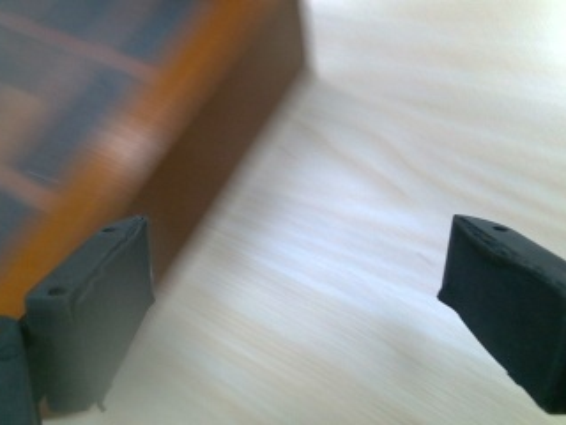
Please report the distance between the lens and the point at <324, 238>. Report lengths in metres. Estimated at 0.168 metres.
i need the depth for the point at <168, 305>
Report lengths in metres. Around 0.166 metres.
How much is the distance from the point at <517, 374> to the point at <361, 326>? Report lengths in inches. It comes to 3.0 inches.
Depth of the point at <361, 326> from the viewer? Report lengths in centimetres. I'd say 15.1 centimetres.
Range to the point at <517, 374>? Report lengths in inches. Roughly 3.0 inches.
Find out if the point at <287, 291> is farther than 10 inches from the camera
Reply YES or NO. NO
